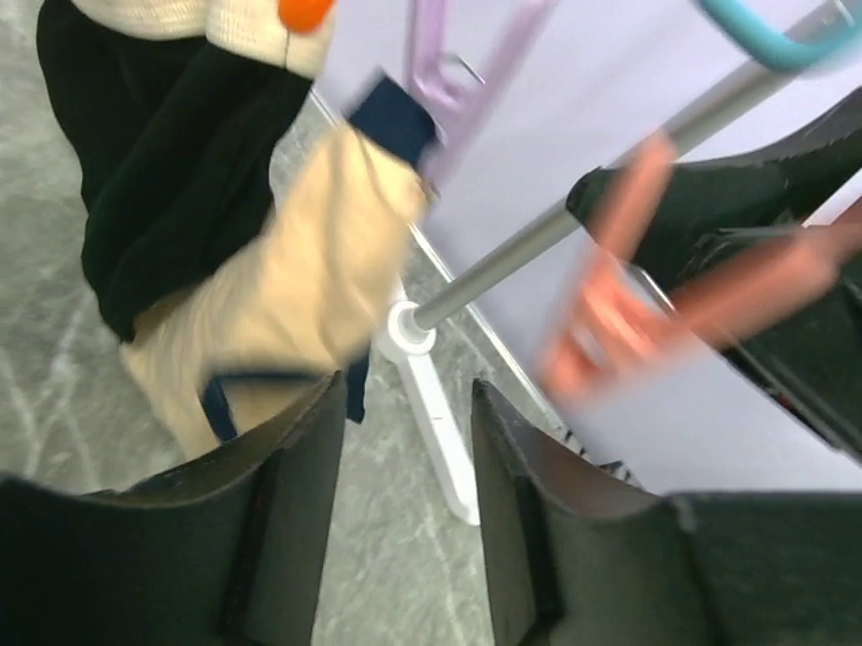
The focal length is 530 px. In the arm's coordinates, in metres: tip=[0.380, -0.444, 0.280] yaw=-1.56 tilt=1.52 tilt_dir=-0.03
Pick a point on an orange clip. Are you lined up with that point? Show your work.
Orange clip: pixel (783, 281)
Spot straight below the gripper: (147, 548)
Error right in the image ~ 0.023 m
Error up in the image ~ -0.006 m (measured parallel to the ground, though from here the point appears above the landing spot)
Image right, in the arm's axes = (cos(yaw), sin(yaw)) = (cos(-1.56), sin(-1.56)) = (0.011, -1.000)
Image up, in the arm's axes = (-sin(yaw), cos(yaw)) = (1.000, 0.011)
Move = error right * image right + error up * image up = 0.023 * (0.011, -1.000) + (-0.006) * (1.000, 0.011) = (-0.006, -0.023) m
Target = tip + move = (0.380, -0.444) + (-0.006, -0.023) = (0.374, -0.467) m
Length of the move = sqrt((-0.006)**2 + (-0.023)**2) = 0.024 m
Lined up (within 0.02 m)? 0.024 >= 0.02, so no
